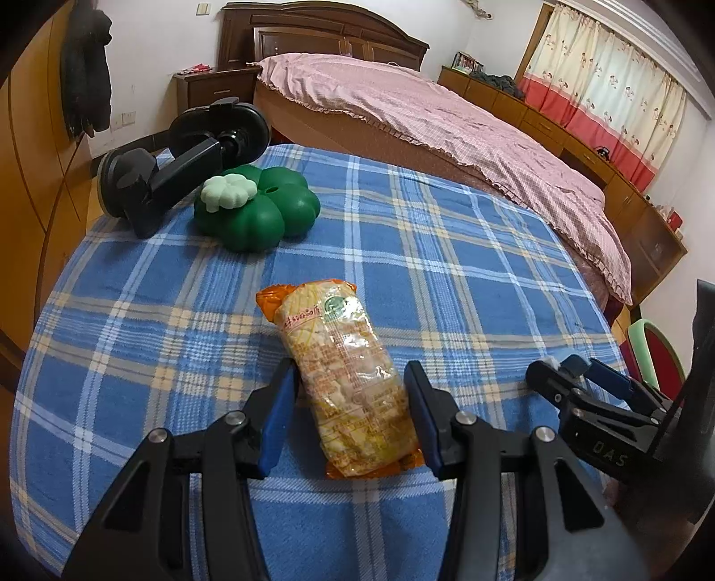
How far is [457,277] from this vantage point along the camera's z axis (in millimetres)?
209

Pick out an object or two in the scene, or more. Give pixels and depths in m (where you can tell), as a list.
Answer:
- black suction mount (178, 161): 0.161 m
- blue plaid table (469, 277): 0.212 m
- pink cover (447, 120)
- green clover-shaped box (259, 209): 0.166 m

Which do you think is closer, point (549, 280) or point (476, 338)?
point (476, 338)

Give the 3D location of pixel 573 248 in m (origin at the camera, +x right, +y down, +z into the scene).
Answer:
(0.602, -0.129, 0.571)

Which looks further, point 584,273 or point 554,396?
point 584,273

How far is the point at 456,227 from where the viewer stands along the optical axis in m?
0.256

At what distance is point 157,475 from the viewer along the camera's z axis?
4.6 cm

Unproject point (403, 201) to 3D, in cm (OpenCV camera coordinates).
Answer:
(4.9, -9.4, 26.1)

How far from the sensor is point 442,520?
0.320 feet

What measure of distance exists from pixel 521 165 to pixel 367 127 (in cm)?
56.7

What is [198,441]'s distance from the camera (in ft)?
0.220

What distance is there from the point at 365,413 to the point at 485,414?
0.285ft

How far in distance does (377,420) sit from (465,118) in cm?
154.5

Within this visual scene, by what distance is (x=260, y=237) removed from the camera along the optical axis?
167mm

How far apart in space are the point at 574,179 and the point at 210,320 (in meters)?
1.735

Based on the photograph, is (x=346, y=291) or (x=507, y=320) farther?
(x=507, y=320)

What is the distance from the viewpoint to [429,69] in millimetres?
2280

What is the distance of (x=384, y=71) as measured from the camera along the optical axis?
148.9cm
